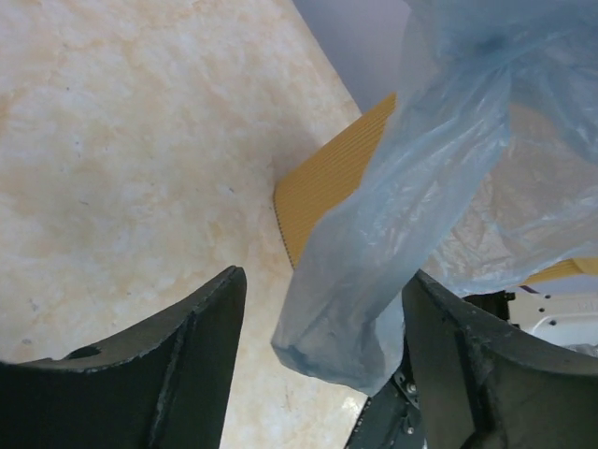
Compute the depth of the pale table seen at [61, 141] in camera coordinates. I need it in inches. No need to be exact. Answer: about 14 inches
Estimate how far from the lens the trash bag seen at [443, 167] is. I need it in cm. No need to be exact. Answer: about 13 centimetres
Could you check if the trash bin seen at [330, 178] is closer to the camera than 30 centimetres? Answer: no
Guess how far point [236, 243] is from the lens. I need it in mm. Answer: about 443 millimetres
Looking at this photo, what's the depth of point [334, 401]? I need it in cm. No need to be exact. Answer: about 46 centimetres
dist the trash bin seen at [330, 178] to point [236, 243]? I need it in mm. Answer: about 123 millimetres
